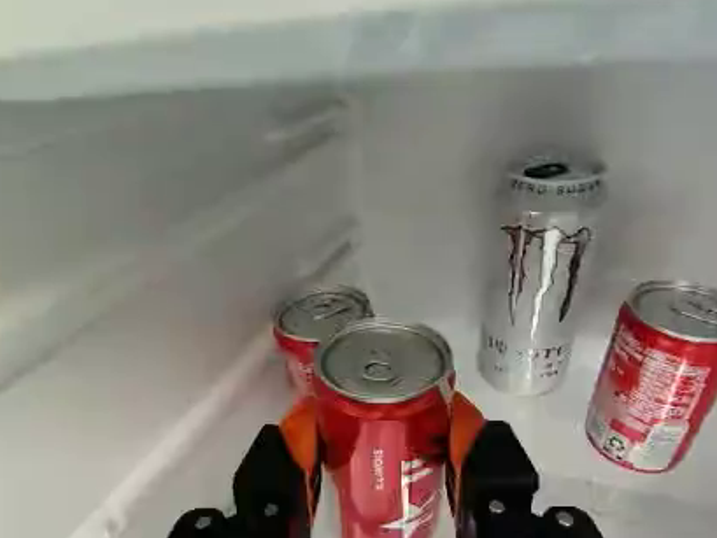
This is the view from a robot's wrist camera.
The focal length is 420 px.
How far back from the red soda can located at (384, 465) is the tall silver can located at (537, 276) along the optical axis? Something like 11.3 centimeters.
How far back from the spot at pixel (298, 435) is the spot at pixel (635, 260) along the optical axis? Something like 13.0 centimeters.
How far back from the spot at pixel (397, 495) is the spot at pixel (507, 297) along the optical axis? Something like 12.6 centimeters.
